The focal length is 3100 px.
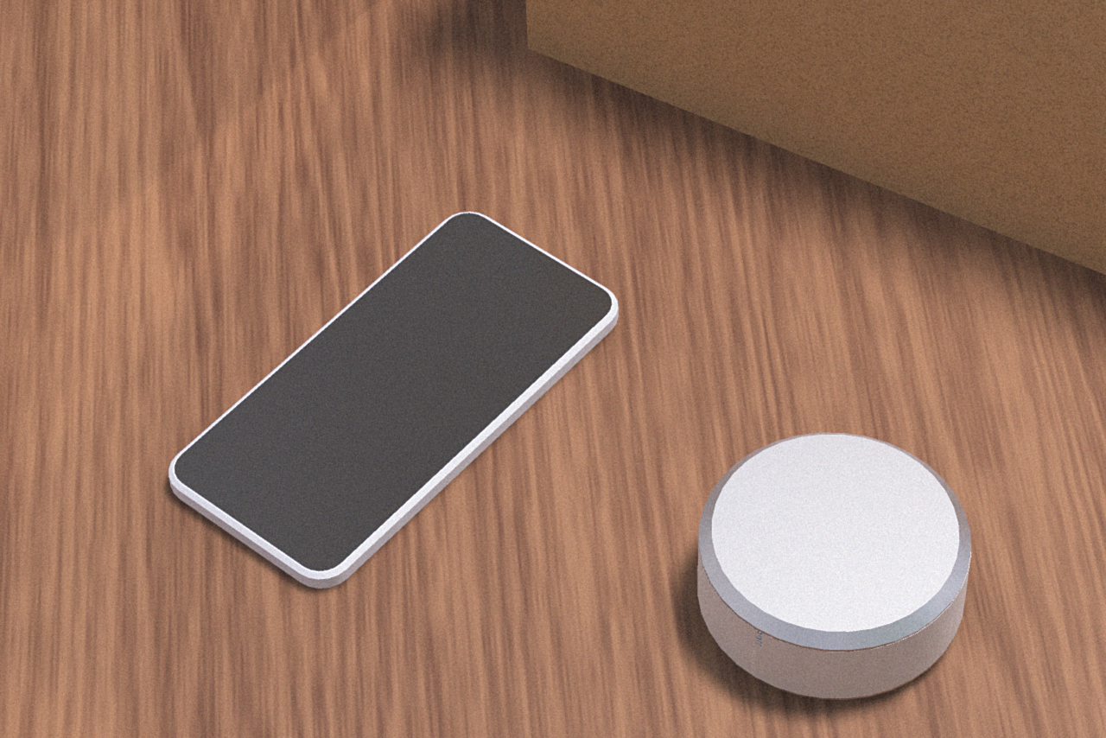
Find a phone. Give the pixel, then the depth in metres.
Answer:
(392, 398), 1.040 metres

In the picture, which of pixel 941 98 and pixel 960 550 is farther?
pixel 941 98

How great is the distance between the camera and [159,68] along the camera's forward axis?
3.793 feet

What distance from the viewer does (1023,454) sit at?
102.9 centimetres

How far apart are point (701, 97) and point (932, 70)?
10.4cm

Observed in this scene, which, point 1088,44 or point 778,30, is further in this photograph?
point 778,30

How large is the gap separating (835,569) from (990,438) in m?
0.104

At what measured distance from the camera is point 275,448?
3.371 feet

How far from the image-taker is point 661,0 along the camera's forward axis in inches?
43.34

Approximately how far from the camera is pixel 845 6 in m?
1.054

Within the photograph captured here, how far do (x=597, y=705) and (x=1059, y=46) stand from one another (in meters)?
0.264

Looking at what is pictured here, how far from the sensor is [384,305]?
3.500 ft

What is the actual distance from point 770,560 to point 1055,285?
181mm

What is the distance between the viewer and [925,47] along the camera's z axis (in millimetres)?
1048

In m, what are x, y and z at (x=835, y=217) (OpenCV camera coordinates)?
(0.100, -0.054, 1.100)

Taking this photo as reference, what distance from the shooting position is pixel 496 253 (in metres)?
1.081

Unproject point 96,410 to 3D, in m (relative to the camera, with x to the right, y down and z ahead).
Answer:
(-0.155, 0.014, 1.050)
